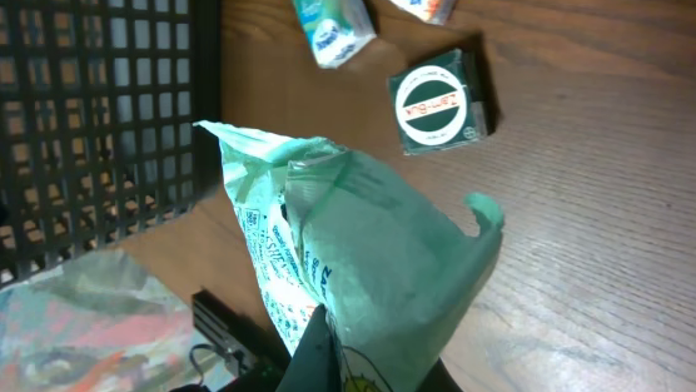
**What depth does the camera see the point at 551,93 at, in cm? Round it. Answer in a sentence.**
Along the camera's viewing axis, the point at 551,93 is 26 centimetres out.

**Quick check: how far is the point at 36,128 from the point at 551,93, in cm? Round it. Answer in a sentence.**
A straight line from the point at 36,128 to the point at 551,93 would be 41 centimetres long.

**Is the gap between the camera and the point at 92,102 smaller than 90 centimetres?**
yes

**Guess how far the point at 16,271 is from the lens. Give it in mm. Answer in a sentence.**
The camera is separated from the point at 16,271 by 381 millimetres.

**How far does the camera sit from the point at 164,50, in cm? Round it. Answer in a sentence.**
The point at 164,50 lies at roughly 42 centimetres from the camera.

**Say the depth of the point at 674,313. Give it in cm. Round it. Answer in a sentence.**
In this image, the depth of the point at 674,313 is roughly 24 centimetres.

